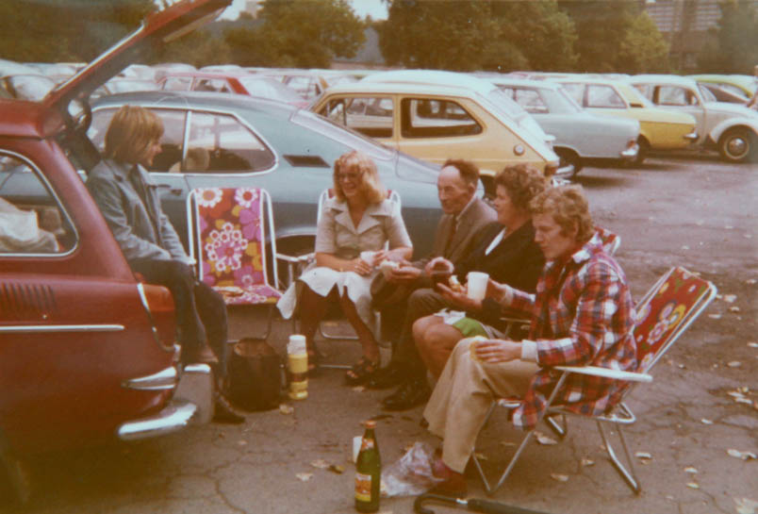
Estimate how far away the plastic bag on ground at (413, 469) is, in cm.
412.1
